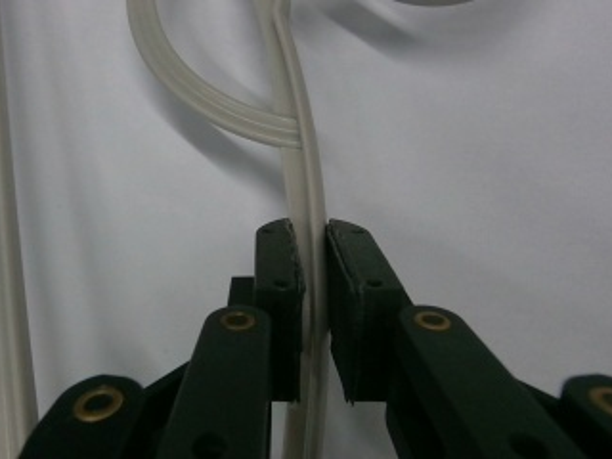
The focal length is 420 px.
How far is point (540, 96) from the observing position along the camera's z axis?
0.137m

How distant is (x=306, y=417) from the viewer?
88 mm

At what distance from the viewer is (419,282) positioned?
4.78 inches

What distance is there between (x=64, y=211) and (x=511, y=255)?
0.140 m

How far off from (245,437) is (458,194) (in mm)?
103

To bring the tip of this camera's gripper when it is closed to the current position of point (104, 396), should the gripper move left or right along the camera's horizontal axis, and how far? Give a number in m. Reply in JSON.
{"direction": "left", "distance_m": 0.027}

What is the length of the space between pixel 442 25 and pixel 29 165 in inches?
5.92

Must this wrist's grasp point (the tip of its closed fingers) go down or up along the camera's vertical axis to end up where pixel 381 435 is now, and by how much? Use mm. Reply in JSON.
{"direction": "down", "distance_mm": 39}

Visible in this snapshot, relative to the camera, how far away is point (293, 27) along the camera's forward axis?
0.489 feet

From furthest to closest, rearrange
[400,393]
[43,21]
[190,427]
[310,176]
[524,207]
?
[43,21]
[524,207]
[310,176]
[400,393]
[190,427]

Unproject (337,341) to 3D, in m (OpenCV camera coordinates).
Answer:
(0.006, 0.023, 0.085)

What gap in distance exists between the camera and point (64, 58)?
150mm

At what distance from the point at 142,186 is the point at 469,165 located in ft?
0.341

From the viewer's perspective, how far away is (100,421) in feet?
0.161

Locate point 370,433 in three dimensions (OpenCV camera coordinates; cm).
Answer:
(1.4, 4.5, 9.2)

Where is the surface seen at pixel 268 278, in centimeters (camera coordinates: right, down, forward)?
(-0.7, 0.9, 7.7)

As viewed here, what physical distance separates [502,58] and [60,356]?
6.59 inches

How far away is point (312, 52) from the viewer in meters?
0.146

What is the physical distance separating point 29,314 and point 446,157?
0.133 metres

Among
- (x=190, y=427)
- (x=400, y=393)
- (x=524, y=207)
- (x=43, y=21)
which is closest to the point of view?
(x=190, y=427)

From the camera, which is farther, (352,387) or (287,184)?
(287,184)

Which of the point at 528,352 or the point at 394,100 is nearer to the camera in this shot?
the point at 528,352

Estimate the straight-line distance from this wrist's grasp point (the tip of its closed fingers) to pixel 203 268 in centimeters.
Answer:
3.4

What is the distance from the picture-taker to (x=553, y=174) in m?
0.129

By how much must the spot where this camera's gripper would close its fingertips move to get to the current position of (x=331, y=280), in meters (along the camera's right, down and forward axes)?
(0.006, 0.004, -0.023)

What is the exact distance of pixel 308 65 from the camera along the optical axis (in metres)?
0.144

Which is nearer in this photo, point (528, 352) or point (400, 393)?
point (400, 393)
